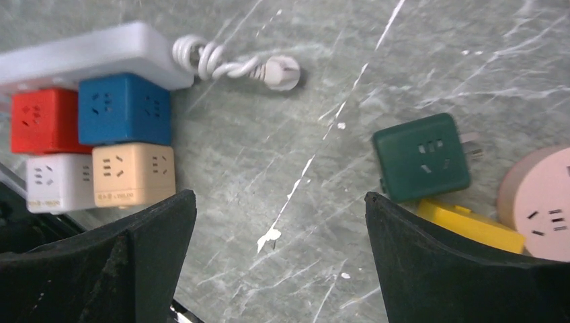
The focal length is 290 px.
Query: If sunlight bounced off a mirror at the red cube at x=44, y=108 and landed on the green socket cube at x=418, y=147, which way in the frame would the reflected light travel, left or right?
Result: Right.
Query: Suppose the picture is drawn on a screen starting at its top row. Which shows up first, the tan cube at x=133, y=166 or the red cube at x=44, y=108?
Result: The red cube.
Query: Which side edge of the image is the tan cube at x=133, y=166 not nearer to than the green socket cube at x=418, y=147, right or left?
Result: Right.
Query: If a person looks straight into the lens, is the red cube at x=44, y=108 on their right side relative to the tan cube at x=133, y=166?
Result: Yes.
